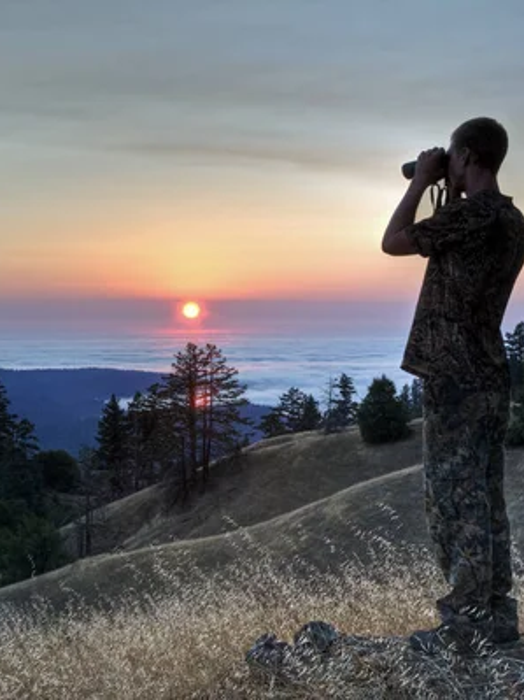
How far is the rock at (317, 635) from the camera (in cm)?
558.2
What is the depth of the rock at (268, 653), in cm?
555.9
